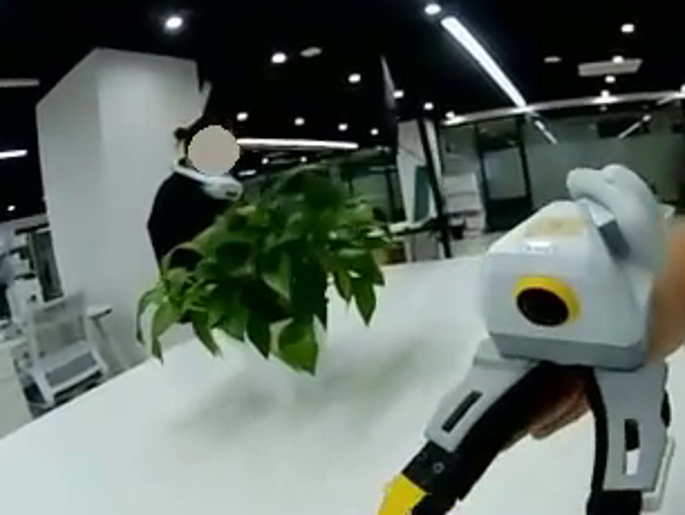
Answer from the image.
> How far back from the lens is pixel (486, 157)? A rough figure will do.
about 564 centimeters
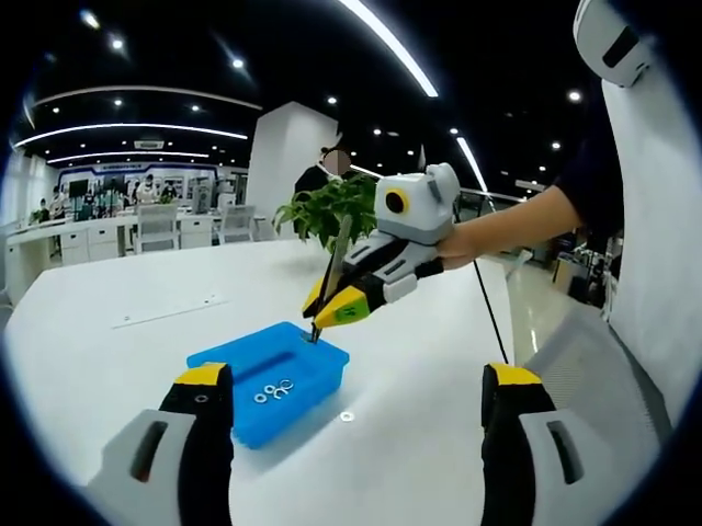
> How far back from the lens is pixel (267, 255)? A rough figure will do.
about 92 centimeters
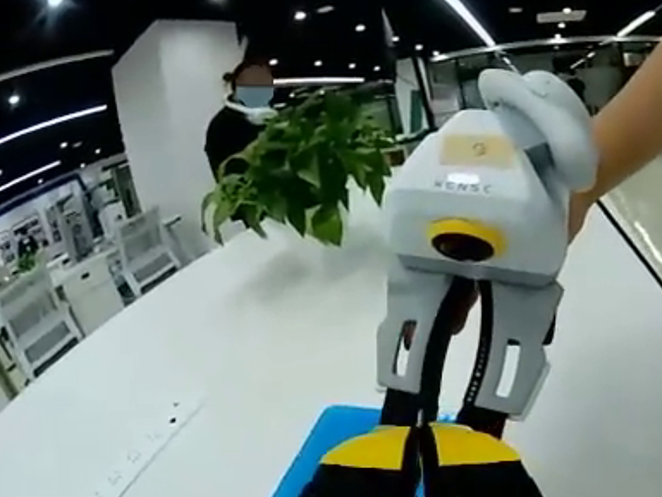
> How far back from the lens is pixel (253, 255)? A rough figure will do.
about 99 centimeters
